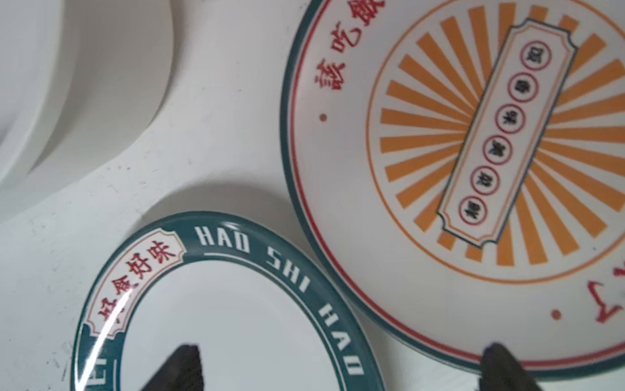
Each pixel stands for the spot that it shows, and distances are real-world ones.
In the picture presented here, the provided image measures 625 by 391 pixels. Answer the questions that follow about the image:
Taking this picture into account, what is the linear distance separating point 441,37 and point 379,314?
11.3cm

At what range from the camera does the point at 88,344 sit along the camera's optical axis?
26.0 centimetres

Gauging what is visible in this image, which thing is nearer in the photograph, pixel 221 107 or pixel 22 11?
pixel 221 107

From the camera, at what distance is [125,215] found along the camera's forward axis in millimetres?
263

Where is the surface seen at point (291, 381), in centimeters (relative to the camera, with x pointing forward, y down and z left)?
(22.4, 8.1, 0.9)

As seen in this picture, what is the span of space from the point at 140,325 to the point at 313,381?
10.4 centimetres

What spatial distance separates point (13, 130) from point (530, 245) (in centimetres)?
19.8

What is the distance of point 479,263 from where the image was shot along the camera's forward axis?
0.599 feet

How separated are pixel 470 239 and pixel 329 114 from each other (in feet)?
0.262

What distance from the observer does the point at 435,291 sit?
190 mm

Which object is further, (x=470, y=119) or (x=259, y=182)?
(x=259, y=182)

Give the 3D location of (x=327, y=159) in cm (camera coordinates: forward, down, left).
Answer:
(19.9, -1.6, -0.8)

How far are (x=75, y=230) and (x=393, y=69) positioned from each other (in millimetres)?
215

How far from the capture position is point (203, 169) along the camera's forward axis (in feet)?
0.776

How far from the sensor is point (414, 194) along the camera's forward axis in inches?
7.53

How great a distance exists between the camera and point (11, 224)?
0.997ft

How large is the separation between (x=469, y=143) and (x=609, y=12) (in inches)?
2.81

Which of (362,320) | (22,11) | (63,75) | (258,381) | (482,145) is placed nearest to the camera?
(63,75)

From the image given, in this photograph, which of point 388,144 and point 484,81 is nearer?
point 484,81

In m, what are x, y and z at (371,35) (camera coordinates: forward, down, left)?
(0.186, -0.068, -0.027)

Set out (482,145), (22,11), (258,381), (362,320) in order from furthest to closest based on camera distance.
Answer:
(22,11)
(258,381)
(362,320)
(482,145)

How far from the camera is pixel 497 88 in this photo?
0.171 meters

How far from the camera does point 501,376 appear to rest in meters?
0.088
